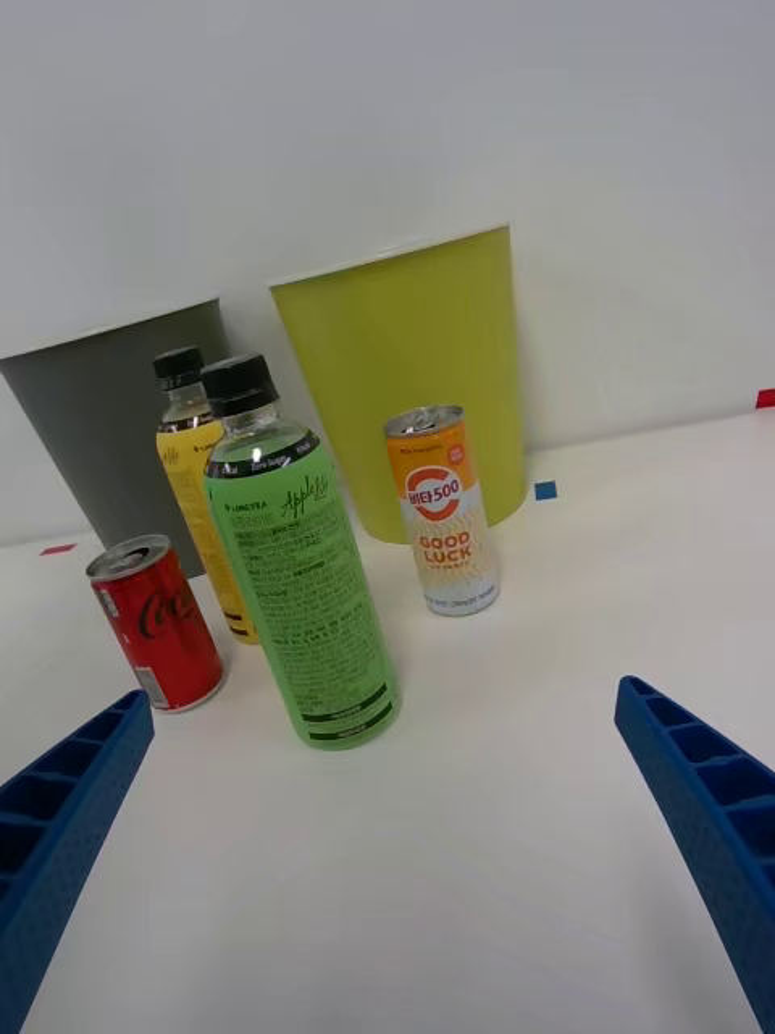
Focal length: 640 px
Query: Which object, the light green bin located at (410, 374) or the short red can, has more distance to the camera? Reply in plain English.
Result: I'd go with the light green bin.
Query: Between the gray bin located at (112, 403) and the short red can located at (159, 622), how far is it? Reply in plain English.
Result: It comes to 215 mm.
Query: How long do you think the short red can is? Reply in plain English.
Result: I'd say 114 mm.
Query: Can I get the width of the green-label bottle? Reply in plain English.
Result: Looks like 61 mm.
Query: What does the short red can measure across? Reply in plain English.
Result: 50 mm wide.
